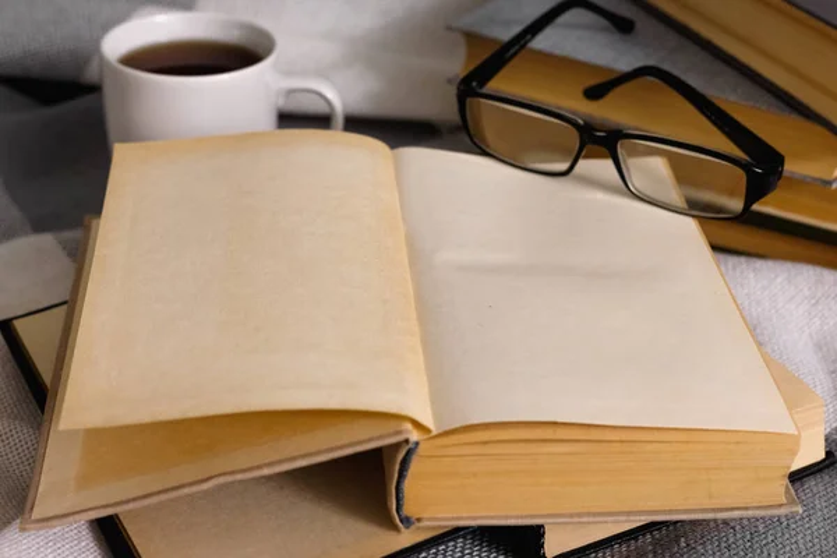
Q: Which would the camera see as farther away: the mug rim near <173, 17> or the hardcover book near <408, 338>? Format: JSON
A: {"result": "mug rim"}
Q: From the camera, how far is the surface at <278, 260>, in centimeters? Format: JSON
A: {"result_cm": 49.5}
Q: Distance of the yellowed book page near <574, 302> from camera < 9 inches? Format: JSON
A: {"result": false}
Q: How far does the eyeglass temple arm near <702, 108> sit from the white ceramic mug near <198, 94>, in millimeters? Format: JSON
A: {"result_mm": 223}
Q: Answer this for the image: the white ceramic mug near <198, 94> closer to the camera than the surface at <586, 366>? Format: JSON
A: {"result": false}
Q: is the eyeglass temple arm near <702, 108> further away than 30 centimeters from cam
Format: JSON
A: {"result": true}
